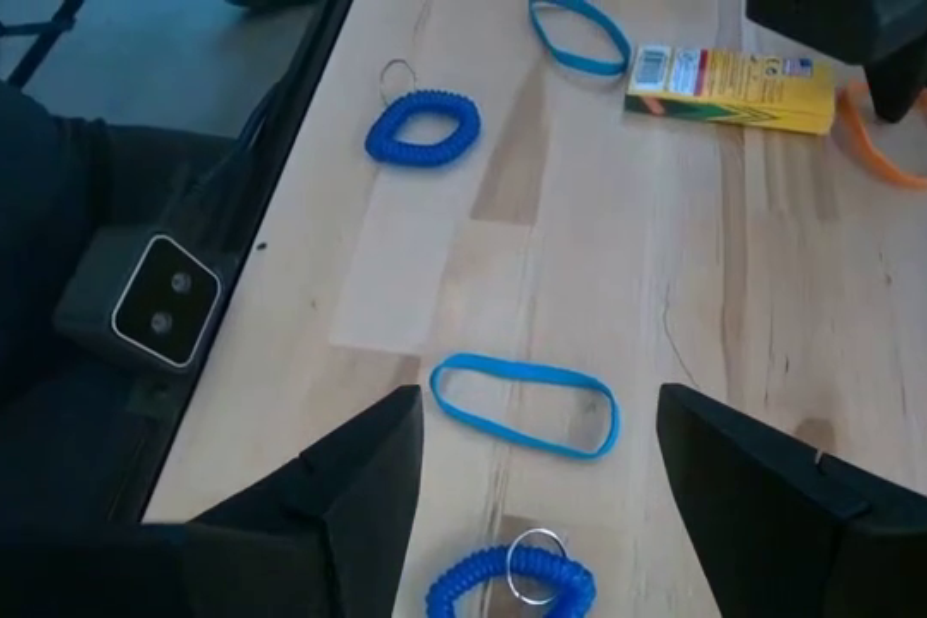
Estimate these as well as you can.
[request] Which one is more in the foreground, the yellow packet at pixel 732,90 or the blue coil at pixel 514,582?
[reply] the blue coil
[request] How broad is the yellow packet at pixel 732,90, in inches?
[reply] approximately 1.5 in
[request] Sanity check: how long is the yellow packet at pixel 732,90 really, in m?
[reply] approximately 0.094 m
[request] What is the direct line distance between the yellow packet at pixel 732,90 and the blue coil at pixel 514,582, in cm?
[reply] approximately 23.8 cm
